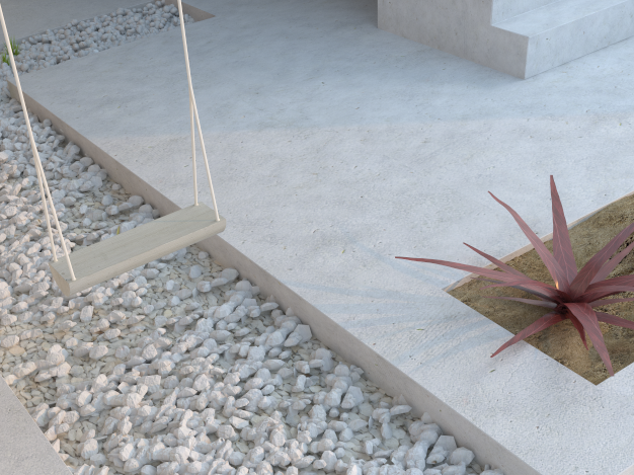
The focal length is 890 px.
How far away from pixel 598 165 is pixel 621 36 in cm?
121

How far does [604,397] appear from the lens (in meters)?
2.22

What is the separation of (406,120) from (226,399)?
163 centimetres

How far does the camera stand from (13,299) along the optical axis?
2845 mm

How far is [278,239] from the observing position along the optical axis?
9.53 feet

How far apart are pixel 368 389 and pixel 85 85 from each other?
2.36 meters

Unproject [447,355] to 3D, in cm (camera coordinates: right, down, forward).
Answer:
(34, 31, 237)

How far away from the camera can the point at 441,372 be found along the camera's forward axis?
2.32 meters

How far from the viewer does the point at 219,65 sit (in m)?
4.24

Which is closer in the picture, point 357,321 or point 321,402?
point 321,402

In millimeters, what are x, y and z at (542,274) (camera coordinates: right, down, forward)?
(667, 114, 2722)

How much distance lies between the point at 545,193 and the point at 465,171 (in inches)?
11.8

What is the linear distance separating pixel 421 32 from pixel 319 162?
1.25 m

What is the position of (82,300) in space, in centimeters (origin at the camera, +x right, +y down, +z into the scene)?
(-75, 20, 282)

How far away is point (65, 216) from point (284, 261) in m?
1.02

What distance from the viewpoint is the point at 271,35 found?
453cm

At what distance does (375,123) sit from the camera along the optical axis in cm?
361

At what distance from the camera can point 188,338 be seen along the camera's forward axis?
2.61 m

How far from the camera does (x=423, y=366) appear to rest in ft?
7.68

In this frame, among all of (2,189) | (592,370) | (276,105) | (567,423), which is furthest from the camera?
(276,105)

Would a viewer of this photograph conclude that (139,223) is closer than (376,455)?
No

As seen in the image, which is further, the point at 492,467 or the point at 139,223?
the point at 139,223

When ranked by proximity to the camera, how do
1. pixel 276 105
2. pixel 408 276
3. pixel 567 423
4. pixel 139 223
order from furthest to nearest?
pixel 276 105
pixel 139 223
pixel 408 276
pixel 567 423
